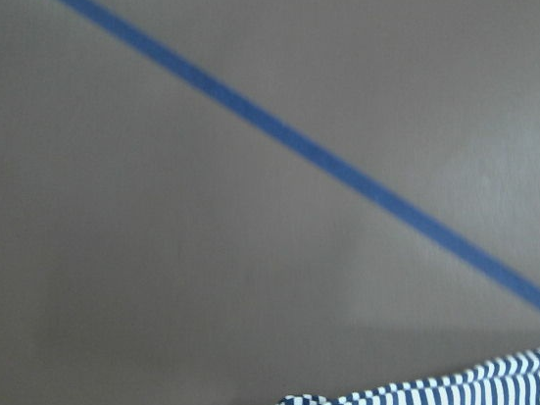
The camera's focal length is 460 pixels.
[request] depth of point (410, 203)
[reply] The depth is 24.3 centimetres.
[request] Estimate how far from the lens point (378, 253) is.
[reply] It's roughly 23.5 centimetres from the lens.
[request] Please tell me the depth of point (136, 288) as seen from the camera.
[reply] Estimated at 21.2 centimetres.
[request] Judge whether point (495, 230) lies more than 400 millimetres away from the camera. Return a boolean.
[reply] false
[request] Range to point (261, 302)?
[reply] About 22.0 centimetres.
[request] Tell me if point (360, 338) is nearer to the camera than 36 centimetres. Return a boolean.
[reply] true
